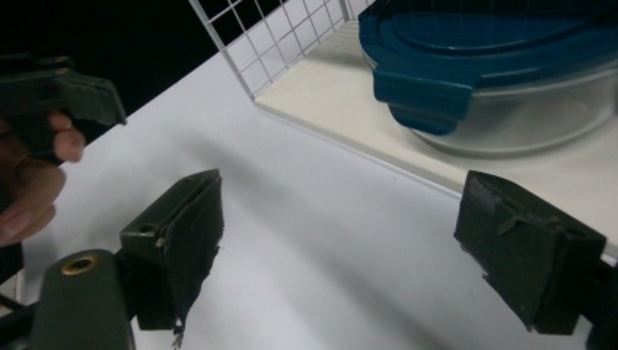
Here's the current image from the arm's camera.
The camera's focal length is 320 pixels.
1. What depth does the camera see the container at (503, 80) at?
12.5 cm
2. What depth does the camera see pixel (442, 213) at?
18.5 cm
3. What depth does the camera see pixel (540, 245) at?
6.6 cm
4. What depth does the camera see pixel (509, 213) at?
7.4 cm
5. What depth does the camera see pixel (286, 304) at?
18.3 cm
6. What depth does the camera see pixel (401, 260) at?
17.6 cm
